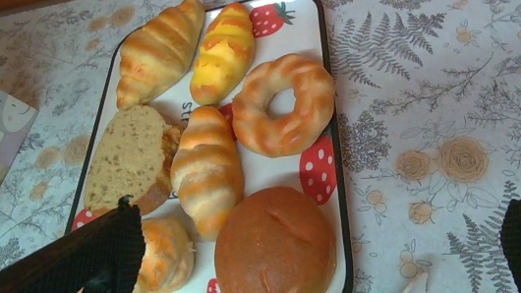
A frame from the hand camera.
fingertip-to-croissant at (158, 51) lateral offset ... Left by 17.0 cm
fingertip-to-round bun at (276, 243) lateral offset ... Left by 3.0 cm
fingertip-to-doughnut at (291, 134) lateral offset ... Left by 2.4 cm
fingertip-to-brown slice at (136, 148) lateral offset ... Left by 17.9 cm
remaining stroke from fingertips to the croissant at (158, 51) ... 31.1 cm
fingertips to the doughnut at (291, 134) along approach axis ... 21.1 cm
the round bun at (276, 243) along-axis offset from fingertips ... 11.9 cm
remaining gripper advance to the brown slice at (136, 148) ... 23.7 cm
